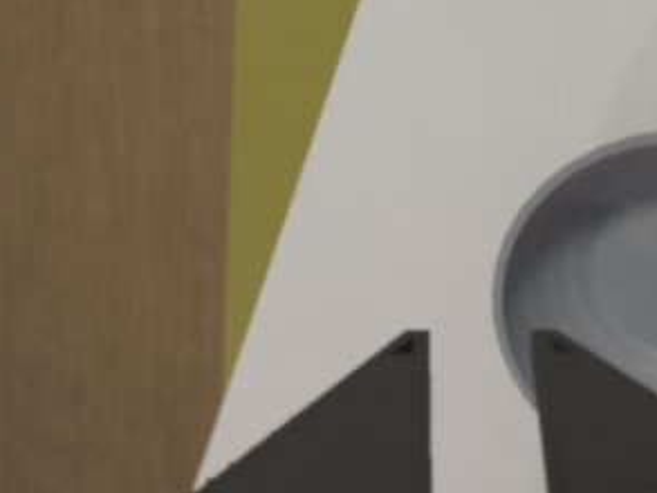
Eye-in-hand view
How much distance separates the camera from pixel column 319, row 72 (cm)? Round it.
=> Roughly 27 cm
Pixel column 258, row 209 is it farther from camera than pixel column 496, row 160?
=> Yes
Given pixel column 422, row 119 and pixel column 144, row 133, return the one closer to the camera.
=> Pixel column 422, row 119
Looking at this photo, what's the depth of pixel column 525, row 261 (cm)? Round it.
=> Roughly 24 cm
